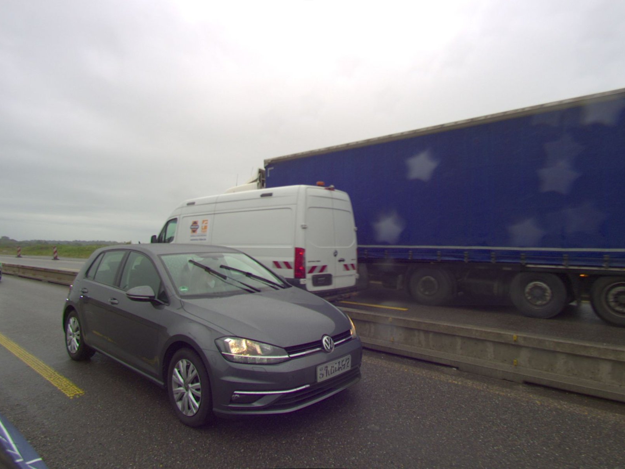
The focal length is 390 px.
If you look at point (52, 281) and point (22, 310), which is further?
point (52, 281)

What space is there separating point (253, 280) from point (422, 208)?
3119 millimetres

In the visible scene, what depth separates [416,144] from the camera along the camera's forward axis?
9069mm

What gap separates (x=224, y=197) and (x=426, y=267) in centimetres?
478

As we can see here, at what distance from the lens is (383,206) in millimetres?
6297

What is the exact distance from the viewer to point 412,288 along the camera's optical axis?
260 inches

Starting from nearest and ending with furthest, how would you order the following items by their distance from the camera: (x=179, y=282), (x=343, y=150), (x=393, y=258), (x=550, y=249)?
(x=179, y=282), (x=393, y=258), (x=550, y=249), (x=343, y=150)

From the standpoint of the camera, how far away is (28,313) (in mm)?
8054

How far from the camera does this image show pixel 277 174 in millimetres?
12844

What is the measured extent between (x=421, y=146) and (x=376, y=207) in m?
3.43

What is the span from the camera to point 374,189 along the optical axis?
251 inches

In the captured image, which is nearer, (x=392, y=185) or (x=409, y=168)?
(x=392, y=185)

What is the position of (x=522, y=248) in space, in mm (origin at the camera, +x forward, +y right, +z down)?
(7630, 4096, 272)

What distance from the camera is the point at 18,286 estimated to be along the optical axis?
1373cm

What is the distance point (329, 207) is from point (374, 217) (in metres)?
0.97

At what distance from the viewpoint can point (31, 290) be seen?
12.4 meters

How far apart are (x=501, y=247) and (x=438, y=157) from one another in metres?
2.33

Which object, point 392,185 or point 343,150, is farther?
point 343,150

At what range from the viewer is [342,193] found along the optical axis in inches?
269

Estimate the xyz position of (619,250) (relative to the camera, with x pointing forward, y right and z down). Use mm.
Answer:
(6643, 5225, 268)

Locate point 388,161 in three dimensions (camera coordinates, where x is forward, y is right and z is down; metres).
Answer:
(9.52, 1.85, -1.74)

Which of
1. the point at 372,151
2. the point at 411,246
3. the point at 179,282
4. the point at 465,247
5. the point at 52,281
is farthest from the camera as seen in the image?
the point at 52,281

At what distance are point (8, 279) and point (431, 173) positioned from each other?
17.5 metres
